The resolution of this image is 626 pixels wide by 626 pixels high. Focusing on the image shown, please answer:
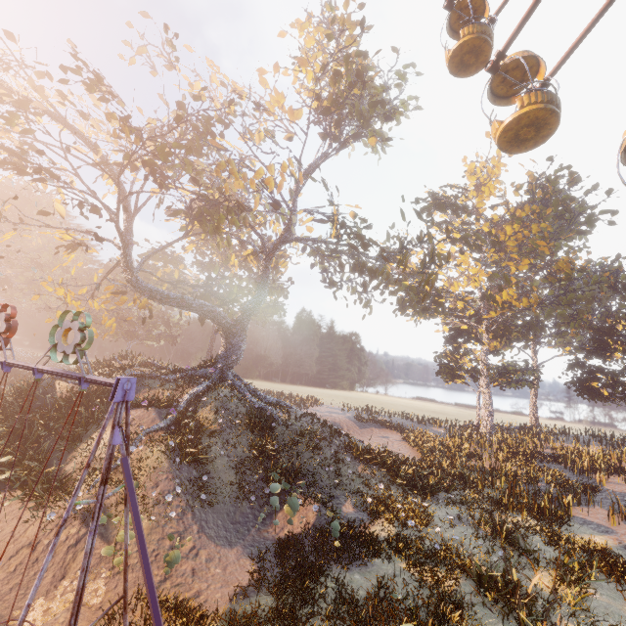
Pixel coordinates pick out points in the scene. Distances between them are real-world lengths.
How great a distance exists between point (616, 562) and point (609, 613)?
146 inches

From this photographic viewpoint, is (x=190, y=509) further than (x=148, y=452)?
No

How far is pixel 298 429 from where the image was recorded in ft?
61.4

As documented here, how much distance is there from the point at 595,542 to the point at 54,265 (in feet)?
232

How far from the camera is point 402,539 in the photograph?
1280 cm

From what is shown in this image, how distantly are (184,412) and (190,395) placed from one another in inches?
41.2

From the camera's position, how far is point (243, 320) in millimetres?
23266

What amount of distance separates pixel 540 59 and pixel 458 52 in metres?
3.79

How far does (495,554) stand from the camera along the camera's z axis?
12320 millimetres

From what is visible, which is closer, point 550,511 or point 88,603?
point 88,603

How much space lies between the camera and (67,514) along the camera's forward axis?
495cm

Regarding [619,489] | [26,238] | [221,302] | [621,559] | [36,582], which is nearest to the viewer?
[36,582]

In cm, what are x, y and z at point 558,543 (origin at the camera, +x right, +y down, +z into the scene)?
(1052, 989, 1344)

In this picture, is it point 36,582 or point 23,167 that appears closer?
point 36,582

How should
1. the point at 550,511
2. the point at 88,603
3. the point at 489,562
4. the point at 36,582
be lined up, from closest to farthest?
the point at 36,582 → the point at 88,603 → the point at 489,562 → the point at 550,511

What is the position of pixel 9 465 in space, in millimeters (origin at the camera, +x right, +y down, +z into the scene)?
(-13251, 6636, 13656)

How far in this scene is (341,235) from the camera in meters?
21.5

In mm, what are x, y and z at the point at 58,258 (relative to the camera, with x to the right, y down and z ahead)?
(-40856, -8704, 50188)

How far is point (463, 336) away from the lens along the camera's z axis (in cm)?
3575

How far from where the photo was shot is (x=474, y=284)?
31.1 meters

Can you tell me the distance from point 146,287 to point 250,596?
18012 millimetres

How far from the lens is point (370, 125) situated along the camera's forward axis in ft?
80.8

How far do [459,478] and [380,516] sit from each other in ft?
28.7
